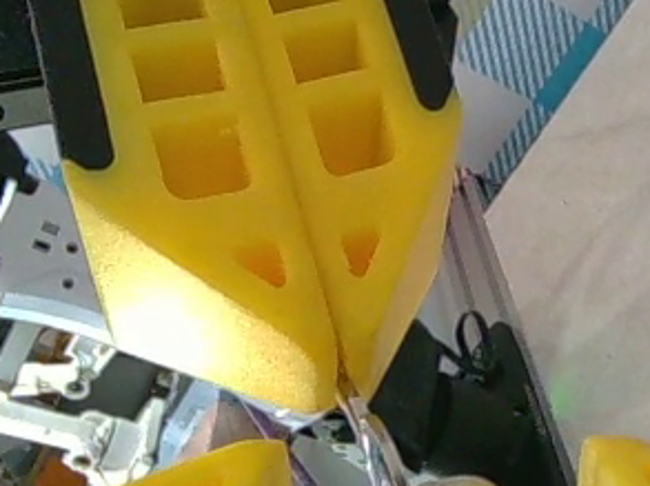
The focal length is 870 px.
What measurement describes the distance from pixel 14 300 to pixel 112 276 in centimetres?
36.6

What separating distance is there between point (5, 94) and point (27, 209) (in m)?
0.30

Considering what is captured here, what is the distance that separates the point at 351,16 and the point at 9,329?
1004 millimetres

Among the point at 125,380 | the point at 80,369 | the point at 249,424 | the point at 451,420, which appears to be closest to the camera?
the point at 451,420

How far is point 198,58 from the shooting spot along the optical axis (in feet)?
0.36

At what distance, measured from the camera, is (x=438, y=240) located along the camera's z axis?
0.12 metres

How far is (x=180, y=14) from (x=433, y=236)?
0.05 metres

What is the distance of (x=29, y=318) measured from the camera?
1.544 feet

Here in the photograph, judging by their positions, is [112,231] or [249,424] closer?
[112,231]

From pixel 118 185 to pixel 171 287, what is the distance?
0.52 inches

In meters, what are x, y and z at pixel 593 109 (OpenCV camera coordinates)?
(0.207, -0.102, 0.650)

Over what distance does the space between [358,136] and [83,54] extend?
0.116ft

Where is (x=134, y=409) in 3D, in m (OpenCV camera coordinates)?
(-0.305, 0.266, 1.487)

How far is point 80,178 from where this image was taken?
103mm

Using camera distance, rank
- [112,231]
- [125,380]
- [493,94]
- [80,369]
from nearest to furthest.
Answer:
[112,231] < [493,94] < [80,369] < [125,380]

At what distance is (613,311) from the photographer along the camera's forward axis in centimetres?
53.1

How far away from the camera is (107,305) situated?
11.5cm

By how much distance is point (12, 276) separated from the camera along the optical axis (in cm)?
44.7

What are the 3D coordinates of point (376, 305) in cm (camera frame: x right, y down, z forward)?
(0.6, 0.7, 10.2)

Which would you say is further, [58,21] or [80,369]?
[80,369]

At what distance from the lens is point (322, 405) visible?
10.6cm

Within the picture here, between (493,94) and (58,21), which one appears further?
(493,94)

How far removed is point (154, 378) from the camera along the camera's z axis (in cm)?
149.2
